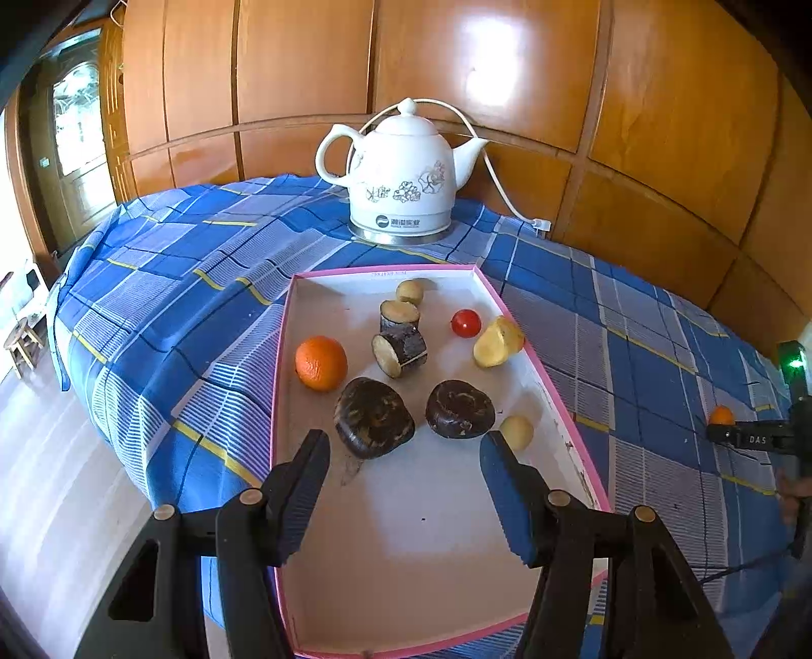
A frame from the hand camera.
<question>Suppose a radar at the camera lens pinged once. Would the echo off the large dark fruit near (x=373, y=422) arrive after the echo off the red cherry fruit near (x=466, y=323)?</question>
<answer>no</answer>
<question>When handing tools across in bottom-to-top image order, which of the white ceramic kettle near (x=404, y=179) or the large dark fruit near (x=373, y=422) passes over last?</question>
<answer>the white ceramic kettle</answer>
